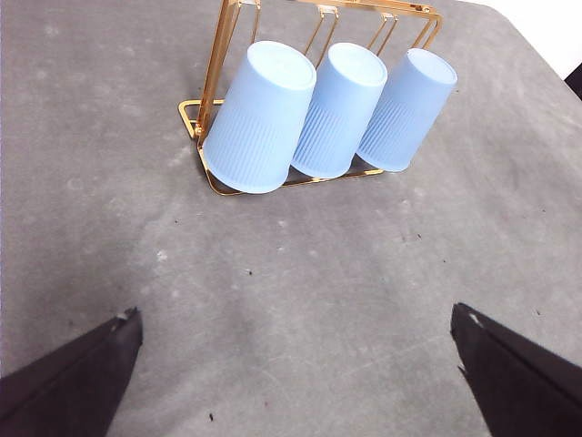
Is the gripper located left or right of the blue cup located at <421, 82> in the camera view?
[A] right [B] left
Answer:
B
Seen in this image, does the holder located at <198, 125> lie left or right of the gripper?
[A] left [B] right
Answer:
A
